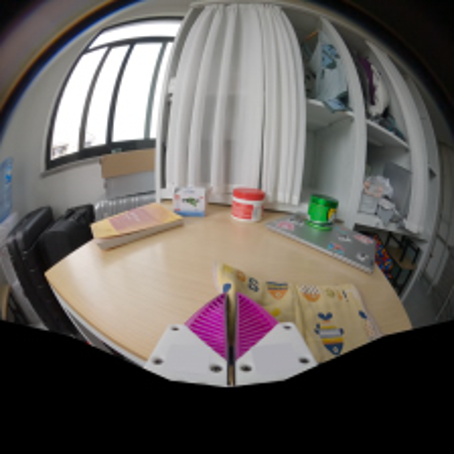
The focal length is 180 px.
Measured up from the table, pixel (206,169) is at five inches.
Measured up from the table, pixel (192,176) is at five inches.
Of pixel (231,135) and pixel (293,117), pixel (293,117) is higher.
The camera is seven inches above the table.
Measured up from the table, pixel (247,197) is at three inches.
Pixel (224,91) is seventeen inches above the table.
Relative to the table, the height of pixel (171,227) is zero inches.
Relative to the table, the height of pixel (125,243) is zero inches.
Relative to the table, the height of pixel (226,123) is twelve inches.
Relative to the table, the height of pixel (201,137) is ten inches.
